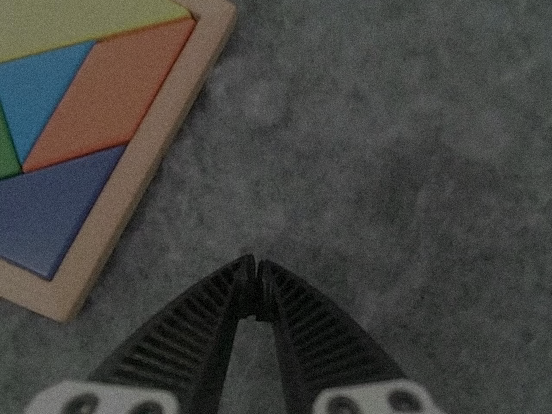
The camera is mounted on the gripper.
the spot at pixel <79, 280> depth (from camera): 5.1 in
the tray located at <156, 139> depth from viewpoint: 5.4 in
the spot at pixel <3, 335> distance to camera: 5.0 in
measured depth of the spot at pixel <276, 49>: 5.7 in
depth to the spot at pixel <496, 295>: 5.8 in
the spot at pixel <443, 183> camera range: 5.9 in
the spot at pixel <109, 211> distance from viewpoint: 5.2 in
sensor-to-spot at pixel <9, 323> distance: 5.0 in
